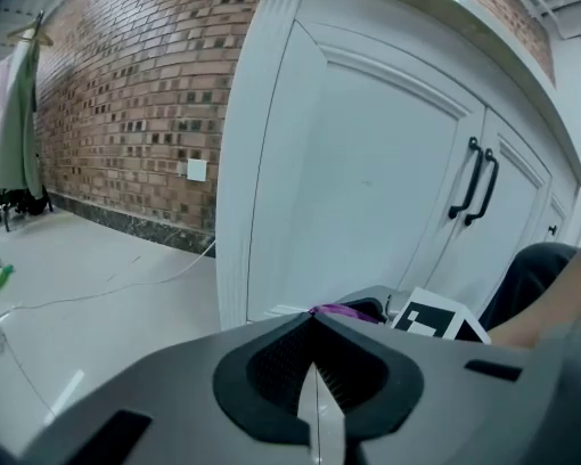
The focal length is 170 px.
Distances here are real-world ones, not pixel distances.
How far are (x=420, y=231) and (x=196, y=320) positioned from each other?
0.62m

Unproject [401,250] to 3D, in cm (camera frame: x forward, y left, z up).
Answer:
(21.6, -15.9, -2.6)

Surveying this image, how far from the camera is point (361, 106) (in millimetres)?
158

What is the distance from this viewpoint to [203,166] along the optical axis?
0.66 m

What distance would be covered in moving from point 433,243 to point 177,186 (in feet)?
2.96

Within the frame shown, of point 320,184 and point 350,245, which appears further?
point 350,245

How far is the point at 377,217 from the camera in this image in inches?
8.04

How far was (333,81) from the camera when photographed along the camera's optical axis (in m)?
0.15

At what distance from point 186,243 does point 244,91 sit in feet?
2.63

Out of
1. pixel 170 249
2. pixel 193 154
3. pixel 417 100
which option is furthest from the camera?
pixel 170 249

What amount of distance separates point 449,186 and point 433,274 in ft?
0.47

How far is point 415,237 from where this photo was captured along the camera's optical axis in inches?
8.16

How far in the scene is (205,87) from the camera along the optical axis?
1.740ft

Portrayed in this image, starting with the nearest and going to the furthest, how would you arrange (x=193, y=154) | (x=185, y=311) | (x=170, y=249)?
(x=185, y=311) → (x=193, y=154) → (x=170, y=249)

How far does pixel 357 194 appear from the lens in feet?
0.65

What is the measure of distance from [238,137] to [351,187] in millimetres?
145

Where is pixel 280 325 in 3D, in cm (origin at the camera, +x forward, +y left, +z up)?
(8.8, 0.6, -5.1)

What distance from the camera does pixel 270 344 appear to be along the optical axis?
0.226ft

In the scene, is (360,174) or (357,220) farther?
(357,220)

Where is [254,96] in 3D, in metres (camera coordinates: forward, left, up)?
(0.162, 0.043, 0.151)

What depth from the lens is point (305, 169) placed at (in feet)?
0.63

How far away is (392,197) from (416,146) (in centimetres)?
7.3

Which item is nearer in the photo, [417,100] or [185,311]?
[417,100]
